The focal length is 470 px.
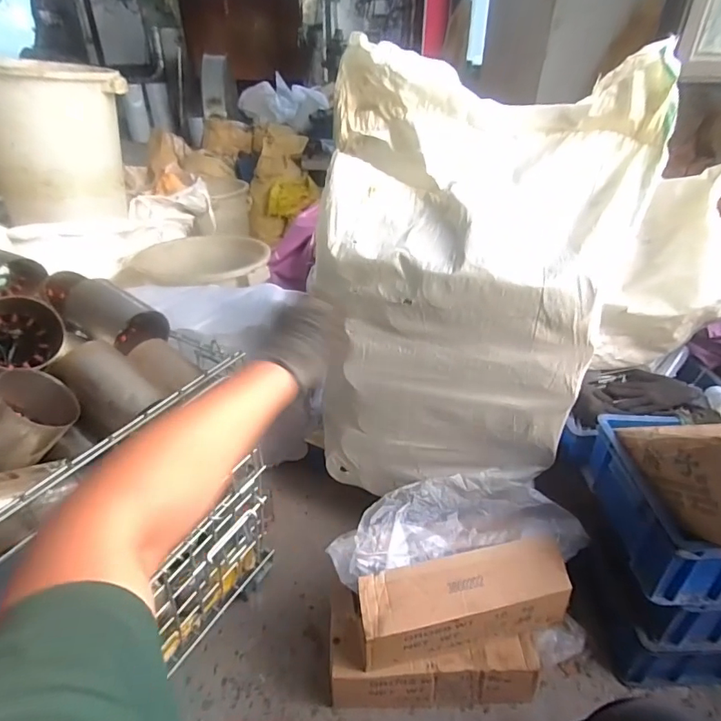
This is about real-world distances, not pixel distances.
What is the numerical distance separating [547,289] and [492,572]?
0.481 m

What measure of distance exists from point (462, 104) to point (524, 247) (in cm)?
29.0

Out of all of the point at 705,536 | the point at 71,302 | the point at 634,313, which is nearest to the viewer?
the point at 705,536

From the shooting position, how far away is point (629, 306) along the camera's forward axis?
98.5cm

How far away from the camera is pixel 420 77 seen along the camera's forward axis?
816mm

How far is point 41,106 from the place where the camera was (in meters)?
1.195

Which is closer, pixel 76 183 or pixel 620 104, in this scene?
pixel 620 104

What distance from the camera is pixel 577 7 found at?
1474 mm

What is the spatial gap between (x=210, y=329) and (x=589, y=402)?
34.86 inches

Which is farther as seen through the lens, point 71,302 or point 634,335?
point 634,335

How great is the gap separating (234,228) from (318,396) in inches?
52.82

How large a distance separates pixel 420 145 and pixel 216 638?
1.026m

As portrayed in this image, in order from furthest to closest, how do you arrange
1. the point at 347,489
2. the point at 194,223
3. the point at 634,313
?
1. the point at 194,223
2. the point at 347,489
3. the point at 634,313

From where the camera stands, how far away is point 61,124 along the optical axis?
1249 mm

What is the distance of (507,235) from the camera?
0.762 m

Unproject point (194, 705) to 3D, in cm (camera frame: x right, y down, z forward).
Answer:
(-30.3, 62.8, 86.4)

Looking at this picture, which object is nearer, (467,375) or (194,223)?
(467,375)

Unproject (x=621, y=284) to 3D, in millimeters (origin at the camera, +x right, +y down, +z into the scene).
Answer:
(563, -166, 997)

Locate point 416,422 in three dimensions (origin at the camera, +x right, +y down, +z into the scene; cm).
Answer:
(11.3, 12.5, 94.4)

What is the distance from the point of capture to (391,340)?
872mm

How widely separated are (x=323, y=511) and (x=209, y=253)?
96.7 cm

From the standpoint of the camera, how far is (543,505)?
2.933 ft

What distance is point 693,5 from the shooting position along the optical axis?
915 mm
